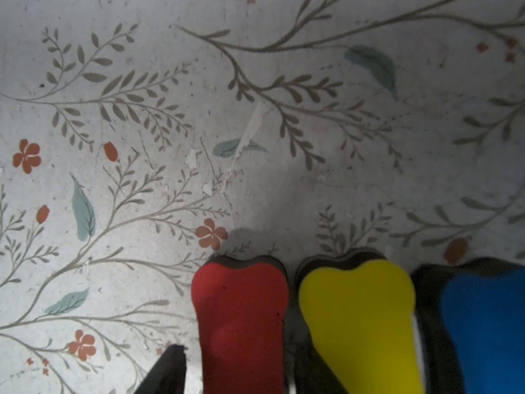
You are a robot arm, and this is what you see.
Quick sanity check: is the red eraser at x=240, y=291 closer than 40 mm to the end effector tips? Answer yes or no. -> Yes.
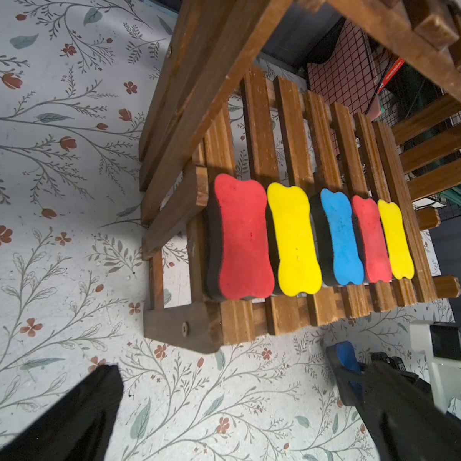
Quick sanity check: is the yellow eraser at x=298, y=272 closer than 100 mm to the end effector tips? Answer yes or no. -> Yes.
